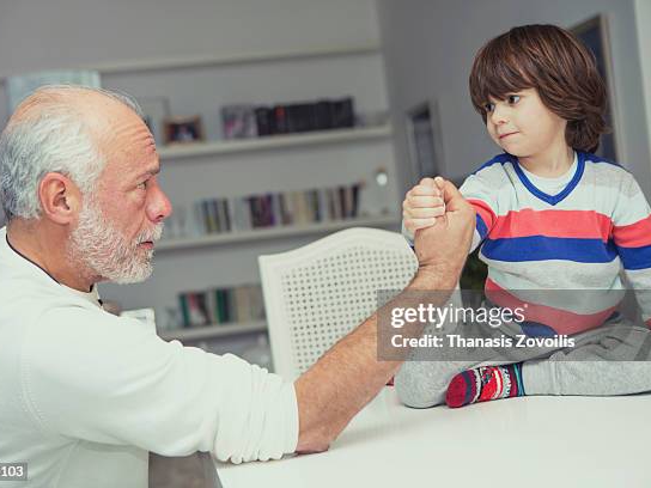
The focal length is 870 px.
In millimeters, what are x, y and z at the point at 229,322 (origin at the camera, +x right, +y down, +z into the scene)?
(-572, 465, 5128)

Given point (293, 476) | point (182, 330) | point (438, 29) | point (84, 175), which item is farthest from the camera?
point (182, 330)

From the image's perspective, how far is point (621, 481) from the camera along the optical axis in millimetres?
854

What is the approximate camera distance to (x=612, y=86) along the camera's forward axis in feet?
8.51

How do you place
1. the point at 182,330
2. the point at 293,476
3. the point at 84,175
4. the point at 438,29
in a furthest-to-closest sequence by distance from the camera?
the point at 182,330 > the point at 438,29 > the point at 84,175 > the point at 293,476

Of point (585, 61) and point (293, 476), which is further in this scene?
point (585, 61)

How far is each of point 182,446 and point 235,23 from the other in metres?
4.50

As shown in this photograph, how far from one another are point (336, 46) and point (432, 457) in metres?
4.46

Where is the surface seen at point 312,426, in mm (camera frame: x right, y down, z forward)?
(-16, 227, 1079)

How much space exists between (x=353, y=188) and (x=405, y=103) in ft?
2.03

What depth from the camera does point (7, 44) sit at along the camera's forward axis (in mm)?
5032

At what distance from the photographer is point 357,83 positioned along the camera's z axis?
540 cm

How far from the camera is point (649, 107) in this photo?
2433 millimetres

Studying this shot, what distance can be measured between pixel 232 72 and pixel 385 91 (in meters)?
0.96

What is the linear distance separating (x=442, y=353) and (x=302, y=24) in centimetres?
436

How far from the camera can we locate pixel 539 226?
49.3 inches

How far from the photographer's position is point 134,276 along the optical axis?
130 centimetres

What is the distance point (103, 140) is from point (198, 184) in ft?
13.3

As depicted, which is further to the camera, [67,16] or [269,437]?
[67,16]

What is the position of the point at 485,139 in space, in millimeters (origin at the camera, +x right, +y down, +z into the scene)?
(663, -435, 3605)

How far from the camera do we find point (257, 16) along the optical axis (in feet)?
17.3

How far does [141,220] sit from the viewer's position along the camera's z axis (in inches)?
49.1
